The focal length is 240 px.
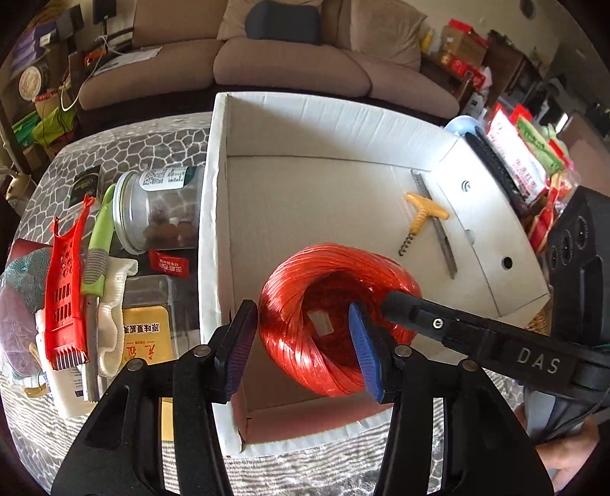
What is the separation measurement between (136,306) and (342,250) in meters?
0.15

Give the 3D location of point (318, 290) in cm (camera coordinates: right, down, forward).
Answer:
(0.9, 2.6, 13.6)

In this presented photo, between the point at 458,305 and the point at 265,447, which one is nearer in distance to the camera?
the point at 265,447

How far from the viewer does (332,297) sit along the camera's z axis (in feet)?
0.45

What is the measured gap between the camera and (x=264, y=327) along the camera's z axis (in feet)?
0.39

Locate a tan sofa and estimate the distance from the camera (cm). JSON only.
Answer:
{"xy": [289, 57], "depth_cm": 68.3}

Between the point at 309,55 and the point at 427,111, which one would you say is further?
the point at 427,111

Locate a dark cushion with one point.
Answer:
[282,23]

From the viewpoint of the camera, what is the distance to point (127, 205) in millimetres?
157

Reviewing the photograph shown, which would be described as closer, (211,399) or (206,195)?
(211,399)

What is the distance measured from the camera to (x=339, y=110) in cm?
25.4

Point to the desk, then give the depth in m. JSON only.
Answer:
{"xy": [126, 149], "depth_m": 0.287}

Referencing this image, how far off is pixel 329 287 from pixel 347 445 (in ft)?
0.54

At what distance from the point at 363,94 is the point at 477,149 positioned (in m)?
0.68

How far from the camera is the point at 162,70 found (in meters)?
0.55

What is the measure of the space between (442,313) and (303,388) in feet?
0.47

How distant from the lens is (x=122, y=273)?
0.14 meters

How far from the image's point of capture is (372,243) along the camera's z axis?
0.28 metres

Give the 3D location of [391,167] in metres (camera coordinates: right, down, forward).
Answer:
(0.148, -0.132, 0.359)

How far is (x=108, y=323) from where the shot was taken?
112mm
